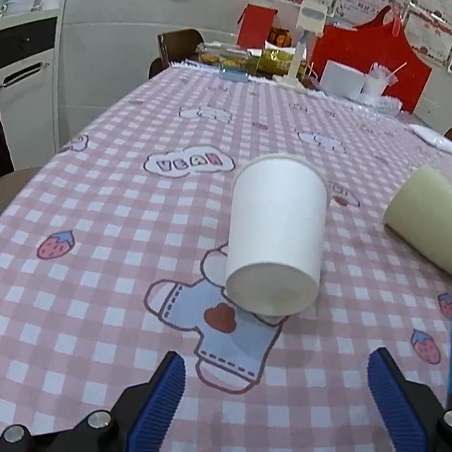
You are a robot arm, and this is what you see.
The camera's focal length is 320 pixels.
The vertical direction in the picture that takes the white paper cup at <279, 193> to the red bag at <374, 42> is up.
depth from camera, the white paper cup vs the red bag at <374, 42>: closer
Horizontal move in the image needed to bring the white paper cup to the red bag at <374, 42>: right.
